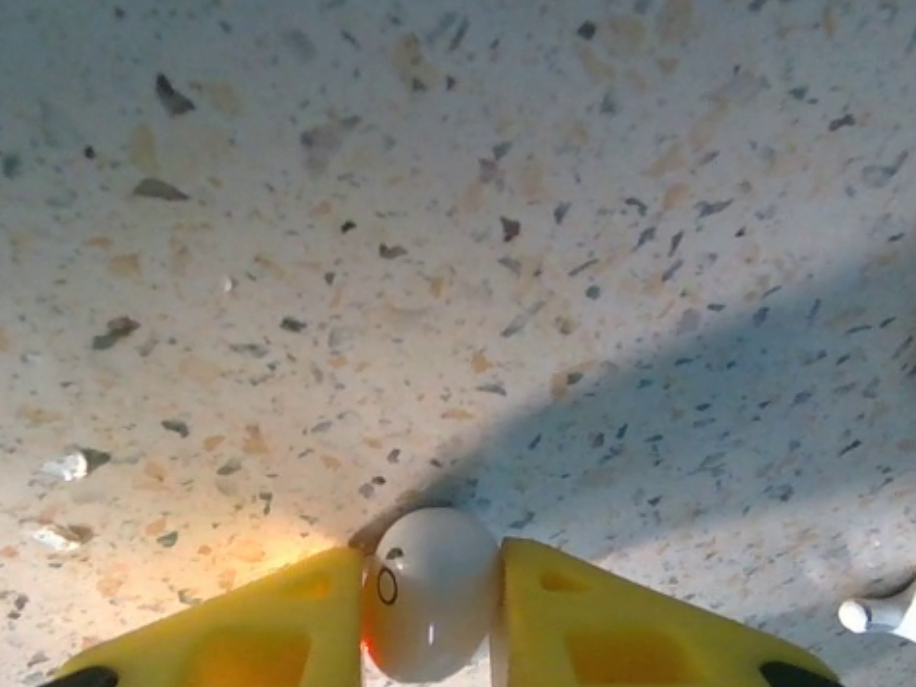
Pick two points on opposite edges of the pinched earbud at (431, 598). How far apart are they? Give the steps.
Physical size: about 1.9 cm
Edges: (431, 508), (431, 682)
Apparent size = 682 - 508 = 174 px
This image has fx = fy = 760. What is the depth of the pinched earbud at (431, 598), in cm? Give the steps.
Depth = focal length * physical size / apparent size = 760 * 1.9 / 174 = 8.3 cm
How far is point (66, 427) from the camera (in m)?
0.069
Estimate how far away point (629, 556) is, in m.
0.114
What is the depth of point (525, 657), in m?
0.065
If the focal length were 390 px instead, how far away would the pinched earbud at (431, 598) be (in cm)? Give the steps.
Depth = focal length * physical size / apparent size = 390 * 1.9 / 174 = 4.3 cm
